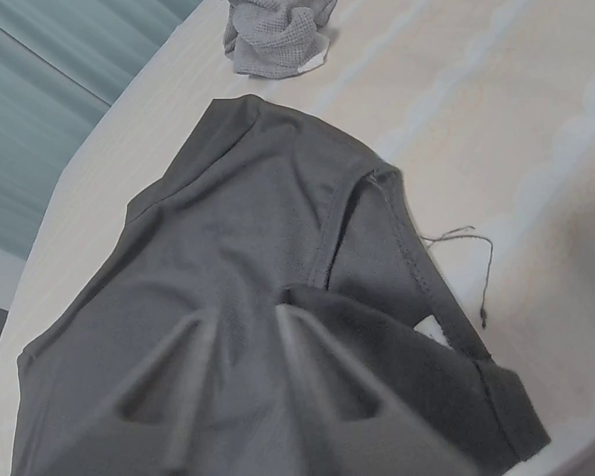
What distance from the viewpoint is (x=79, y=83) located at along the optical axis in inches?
43.38

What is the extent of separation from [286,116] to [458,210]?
0.431ft

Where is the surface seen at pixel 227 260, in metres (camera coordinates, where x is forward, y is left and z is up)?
(0.204, 0.047, -0.016)

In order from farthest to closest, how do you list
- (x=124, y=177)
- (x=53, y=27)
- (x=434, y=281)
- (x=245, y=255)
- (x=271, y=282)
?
1. (x=53, y=27)
2. (x=124, y=177)
3. (x=245, y=255)
4. (x=271, y=282)
5. (x=434, y=281)

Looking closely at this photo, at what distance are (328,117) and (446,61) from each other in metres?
0.086

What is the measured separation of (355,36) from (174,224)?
0.756 feet

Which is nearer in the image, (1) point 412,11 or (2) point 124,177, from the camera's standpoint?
(1) point 412,11

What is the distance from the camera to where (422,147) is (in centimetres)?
15.2

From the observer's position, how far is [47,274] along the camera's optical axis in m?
0.521

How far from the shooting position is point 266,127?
22.1cm

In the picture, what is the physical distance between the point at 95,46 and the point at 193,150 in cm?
137.5

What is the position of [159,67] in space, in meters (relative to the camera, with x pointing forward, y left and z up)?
(0.678, 0.375, 0.459)

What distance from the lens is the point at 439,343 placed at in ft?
0.364

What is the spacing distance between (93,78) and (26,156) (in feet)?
2.259

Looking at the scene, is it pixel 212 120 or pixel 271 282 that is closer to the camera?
pixel 271 282

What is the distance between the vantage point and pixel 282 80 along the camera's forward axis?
254mm

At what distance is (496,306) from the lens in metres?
0.112

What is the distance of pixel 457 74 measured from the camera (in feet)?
0.493

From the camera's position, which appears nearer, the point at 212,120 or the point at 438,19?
the point at 438,19

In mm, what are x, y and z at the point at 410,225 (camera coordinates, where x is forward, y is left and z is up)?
(141, -53, 4)

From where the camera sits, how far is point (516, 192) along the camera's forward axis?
0.118 meters

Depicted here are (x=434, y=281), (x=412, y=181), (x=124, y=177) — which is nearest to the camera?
(x=434, y=281)

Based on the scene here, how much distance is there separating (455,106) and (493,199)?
0.191ft
